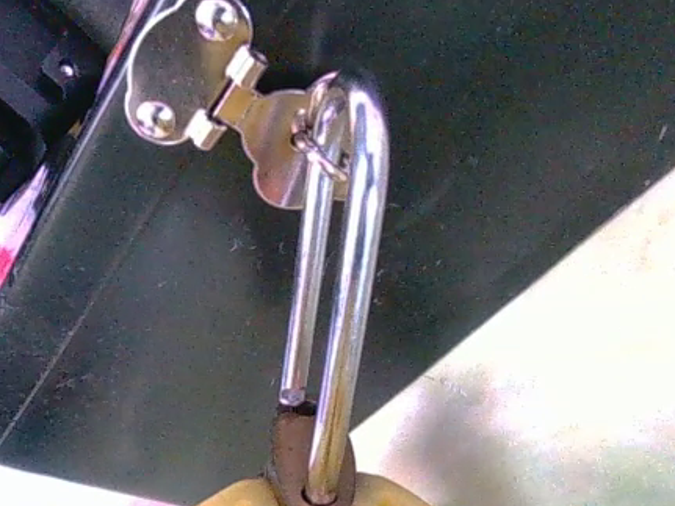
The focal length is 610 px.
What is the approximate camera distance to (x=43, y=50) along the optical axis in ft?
0.336

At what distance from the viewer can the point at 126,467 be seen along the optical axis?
15.5cm

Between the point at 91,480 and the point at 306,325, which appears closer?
the point at 306,325

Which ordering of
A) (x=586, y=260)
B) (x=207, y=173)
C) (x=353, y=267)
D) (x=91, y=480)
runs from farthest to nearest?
1. (x=91, y=480)
2. (x=586, y=260)
3. (x=207, y=173)
4. (x=353, y=267)

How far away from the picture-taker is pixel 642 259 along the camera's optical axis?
106mm

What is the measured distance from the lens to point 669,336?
97 mm

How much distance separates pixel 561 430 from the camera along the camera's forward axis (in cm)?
10.4

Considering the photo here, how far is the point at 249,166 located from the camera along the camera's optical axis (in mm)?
94

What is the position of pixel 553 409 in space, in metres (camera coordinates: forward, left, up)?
(0.107, -0.037, -0.027)

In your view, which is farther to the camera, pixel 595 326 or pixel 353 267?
pixel 595 326

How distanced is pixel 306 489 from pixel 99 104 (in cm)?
6.3

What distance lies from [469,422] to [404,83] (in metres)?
0.067

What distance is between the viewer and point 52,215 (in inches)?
3.86

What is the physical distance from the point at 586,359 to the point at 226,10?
3.15 inches

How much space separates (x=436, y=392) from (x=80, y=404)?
7.9 cm

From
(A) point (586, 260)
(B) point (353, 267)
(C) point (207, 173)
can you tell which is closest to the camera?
(B) point (353, 267)

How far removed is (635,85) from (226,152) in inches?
2.48

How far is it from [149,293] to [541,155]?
0.073 m

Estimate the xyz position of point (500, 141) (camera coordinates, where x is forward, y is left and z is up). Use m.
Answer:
(0.100, -0.026, 0.018)

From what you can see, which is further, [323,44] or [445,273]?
[445,273]

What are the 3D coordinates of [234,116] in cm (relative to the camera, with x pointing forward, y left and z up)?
(8.2, 1.4, 1.8)

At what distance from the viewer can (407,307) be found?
0.400ft

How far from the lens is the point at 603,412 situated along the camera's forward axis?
0.326 ft
